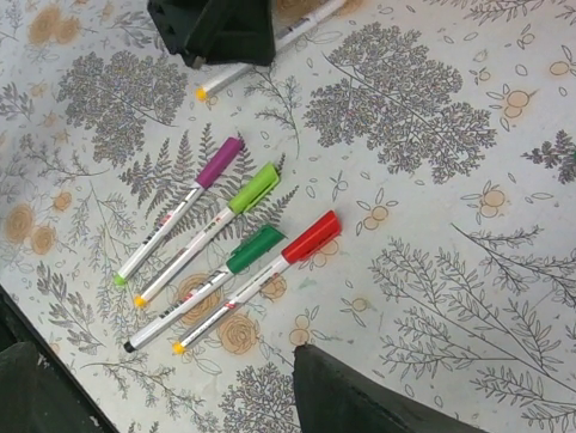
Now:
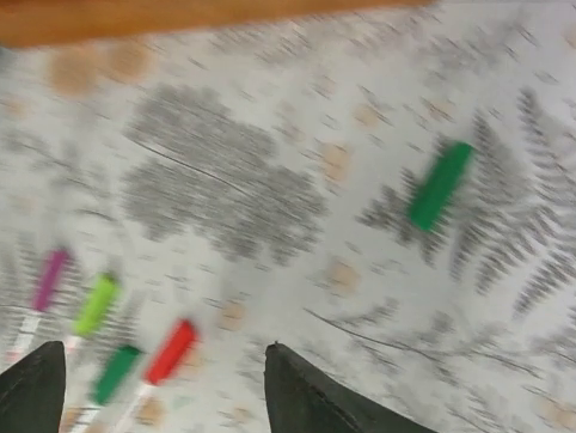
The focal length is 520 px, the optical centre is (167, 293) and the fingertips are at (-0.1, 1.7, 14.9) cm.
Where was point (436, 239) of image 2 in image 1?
out of view
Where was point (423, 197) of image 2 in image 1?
out of view
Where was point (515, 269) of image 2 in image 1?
out of view
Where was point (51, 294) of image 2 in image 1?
[215, 176]
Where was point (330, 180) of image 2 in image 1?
[507, 118]
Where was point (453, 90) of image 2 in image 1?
out of view
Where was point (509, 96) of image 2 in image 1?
out of view
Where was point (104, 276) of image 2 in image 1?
[268, 169]
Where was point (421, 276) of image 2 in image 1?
[572, 212]
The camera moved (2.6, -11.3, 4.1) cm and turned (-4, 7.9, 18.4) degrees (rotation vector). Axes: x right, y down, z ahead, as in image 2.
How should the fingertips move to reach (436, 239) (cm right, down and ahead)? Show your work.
Match in image 1: out of view, so can't triangulate
Depth ≈ 24.3 cm
Right of the camera = (x - centre x) * depth / focal length = (436 - 167) * 24.3 / 520 = 12.6 cm
Down from the camera = (y - centre y) * depth / focal length = (239 - 293) * 24.3 / 520 = -2.5 cm
From the fingertips = (right, down, depth) - fingertips = (12.6, -2.5, 24.3) - (-0.1, 1.7, 14.9) = (12.7, -4.2, 9.4) cm
Would the fingertips close on that exact spot? no
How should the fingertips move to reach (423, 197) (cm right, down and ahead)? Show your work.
Match in image 1: out of view, so can't triangulate
Depth ≈ 23.9 cm
Right of the camera = (x - centre x) * depth / focal length = (423 - 167) * 23.9 / 520 = 11.8 cm
Down from the camera = (y - centre y) * depth / focal length = (197 - 293) * 23.9 / 520 = -4.4 cm
From the fingertips = (right, down, depth) - fingertips = (11.8, -4.4, 23.9) - (-0.1, 1.7, 14.9) = (11.9, -6.1, 9.0) cm
Would the fingertips close on that exact spot? no
